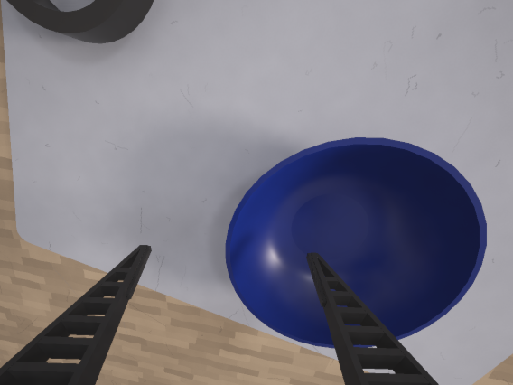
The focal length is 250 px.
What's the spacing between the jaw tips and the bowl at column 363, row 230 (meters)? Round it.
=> 0.10
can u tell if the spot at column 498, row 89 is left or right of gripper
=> right
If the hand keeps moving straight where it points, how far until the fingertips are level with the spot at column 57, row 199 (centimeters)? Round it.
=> 7
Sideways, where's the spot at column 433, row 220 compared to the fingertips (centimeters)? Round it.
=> right 12
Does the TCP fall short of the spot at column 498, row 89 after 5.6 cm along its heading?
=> no
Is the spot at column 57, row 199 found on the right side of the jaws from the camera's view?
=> no
